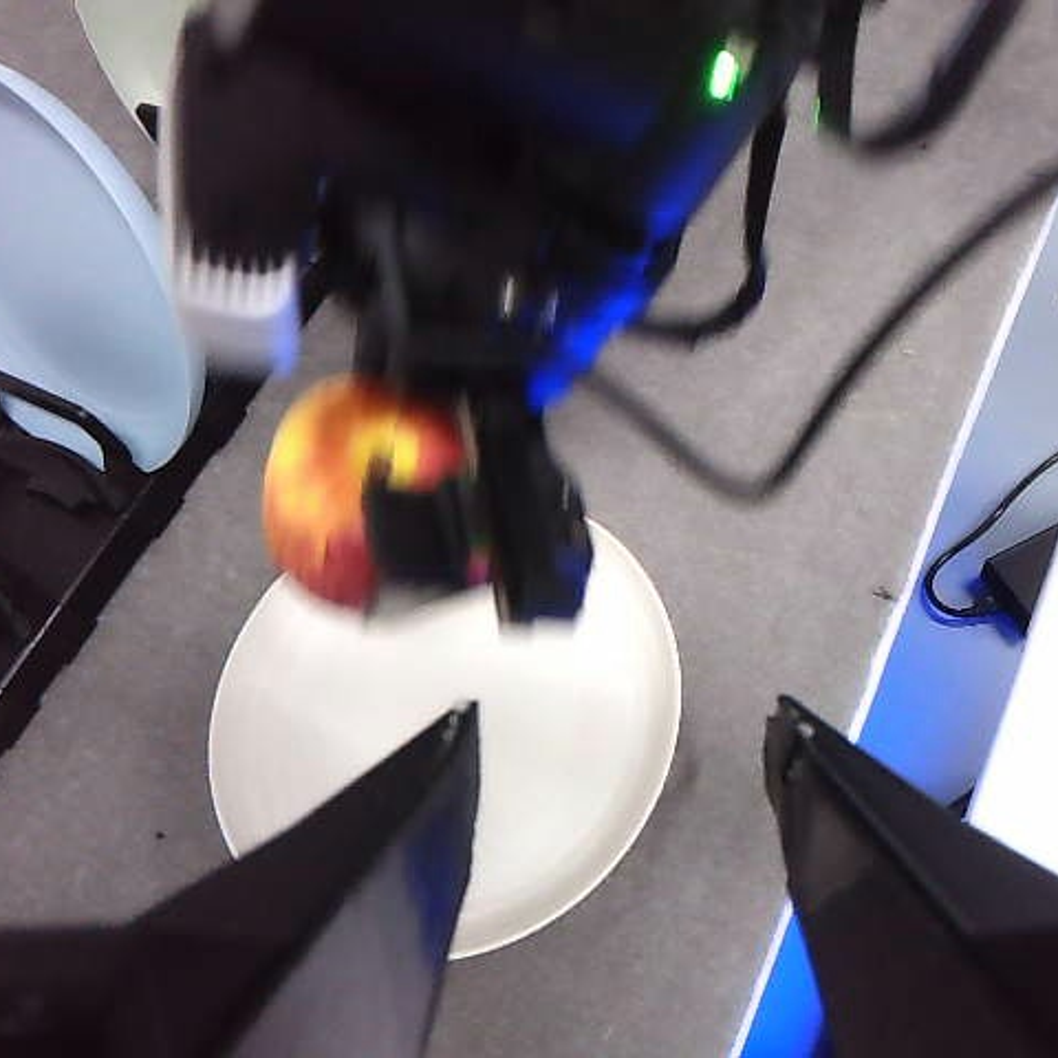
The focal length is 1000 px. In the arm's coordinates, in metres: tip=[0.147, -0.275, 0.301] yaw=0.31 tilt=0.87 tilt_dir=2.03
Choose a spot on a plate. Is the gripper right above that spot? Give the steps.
Plate: at (543, 761)
Where the gripper would land: (766, 981)
Error right in the image ≈ -0.085 m
Error up in the image ≈ 0.083 m
Image right, in the arm's axes = (cos(yaw), sin(yaw)) = (cos(0.31), sin(0.31)) = (0.952, 0.305)
Image up, in the arm's axes = (-sin(yaw), cos(yaw)) = (-0.305, 0.952)
Move = error right × image right + error up × image up = -0.085 × (0.952, 0.305) + 0.083 × (-0.305, 0.952) = (-0.106, 0.053) m
New position = tip + move = (0.147, -0.275) + (-0.106, 0.053) = (0.041, -0.222) m
Length of the move = √((-0.106)² + 0.053²) = 0.119 m
Lined up (within 0.02 m)? 0.119 ≥ 0.02, so no
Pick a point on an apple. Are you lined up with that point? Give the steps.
Apple: at (344, 488)
Where the gripper would land: (766, 981)
Error right in the image ≈ -0.078 m
Error up in the image ≈ 0.086 m
Image right, in the arm's axes = (cos(yaw), sin(yaw)) = (cos(0.31), sin(0.31)) = (0.952, 0.305)
Image up, in the arm's axes = (-sin(yaw), cos(yaw)) = (-0.305, 0.952)
Move = error right × image right + error up × image up = -0.078 × (0.952, 0.305) + 0.086 × (-0.305, 0.952) = (-0.100, 0.058) m
New position = tip + move = (0.147, -0.275) + (-0.100, 0.058) = (0.047, -0.217) m
Length of the move = √((-0.100)² + 0.058²) = 0.116 m
Lined up (within 0.02 m)? 0.116 ≥ 0.02, so no
